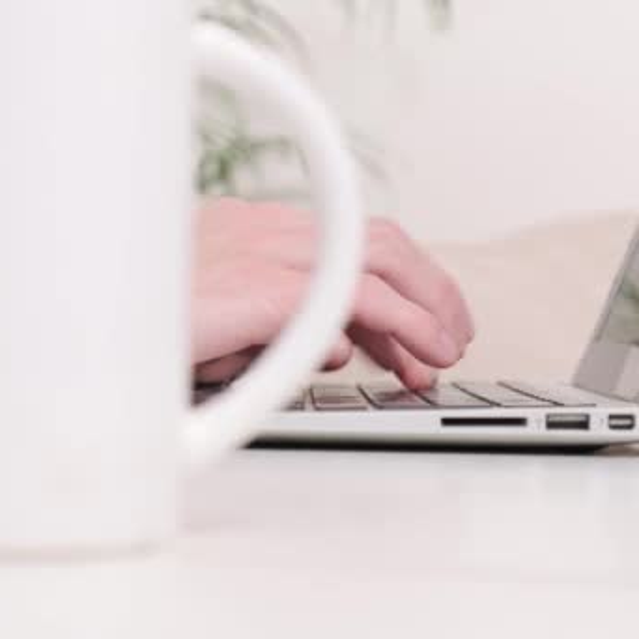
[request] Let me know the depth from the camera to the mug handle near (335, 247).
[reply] 49.1 cm
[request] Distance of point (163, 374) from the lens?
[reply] 48.7 cm
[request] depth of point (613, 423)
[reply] 70.0 cm
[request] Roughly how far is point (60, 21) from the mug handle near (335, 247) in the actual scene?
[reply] 6.9 cm
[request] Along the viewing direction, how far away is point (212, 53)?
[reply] 48.9 cm
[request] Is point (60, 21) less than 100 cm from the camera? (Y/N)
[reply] Y
